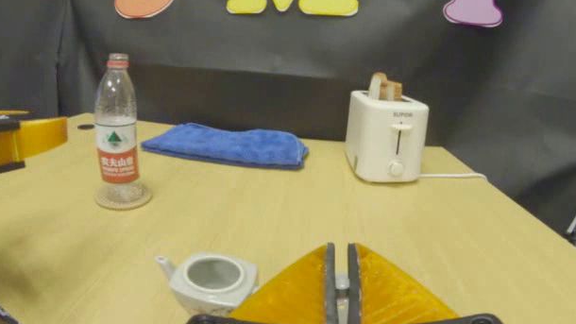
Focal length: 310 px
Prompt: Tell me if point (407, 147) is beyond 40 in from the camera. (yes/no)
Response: no

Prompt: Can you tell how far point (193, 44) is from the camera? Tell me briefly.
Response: Somewhere near 32.5 in.

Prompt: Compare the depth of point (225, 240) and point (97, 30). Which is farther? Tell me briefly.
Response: Farther: point (97, 30)

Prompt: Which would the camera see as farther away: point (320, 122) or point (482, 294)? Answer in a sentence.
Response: Point (320, 122) is farther.

